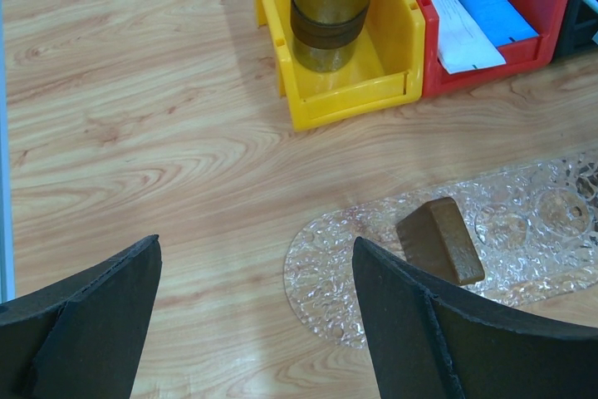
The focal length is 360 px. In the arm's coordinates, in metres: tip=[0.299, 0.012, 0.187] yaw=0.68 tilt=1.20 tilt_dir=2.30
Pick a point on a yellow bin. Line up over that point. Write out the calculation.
Yellow bin: at (378, 83)
Where the gripper would land: (278, 282)
Error right in the image ~ 0.091 m
Error up in the image ~ 0.165 m
Image right, in the arm's axes = (cos(yaw), sin(yaw)) = (cos(0.68), sin(0.68)) = (0.778, 0.629)
Image up, in the arm's axes = (-sin(yaw), cos(yaw)) = (-0.629, 0.778)
Move = error right * image right + error up * image up = 0.091 * (0.778, 0.629) + 0.165 * (-0.629, 0.778) = (-0.033, 0.186) m
Goal = tip + move = (0.299, 0.012) + (-0.033, 0.186) = (0.266, 0.198) m
Distance to move = sqrt((-0.033)**2 + 0.186**2) = 0.189 m
Lined up before moving (within 0.02 m)? 0.189 >= 0.02, so no
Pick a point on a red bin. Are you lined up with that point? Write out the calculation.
Red bin: at (527, 54)
Where the gripper would land: (278, 282)
Error right in the image ~ 0.225 m
Error up in the image ~ 0.195 m
Image right, in the arm's axes = (cos(yaw), sin(yaw)) = (cos(0.68), sin(0.68)) = (0.778, 0.629)
Image up, in the arm's axes = (-sin(yaw), cos(yaw)) = (-0.629, 0.778)
Move = error right * image right + error up * image up = 0.225 * (0.778, 0.629) + 0.195 * (-0.629, 0.778) = (0.052, 0.293) m
Goal = tip + move = (0.299, 0.012) + (0.052, 0.293) = (0.351, 0.305) m
Distance to move = sqrt(0.052**2 + 0.293**2) = 0.298 m
Lined up (within 0.02 m)? 0.298 >= 0.02, so no
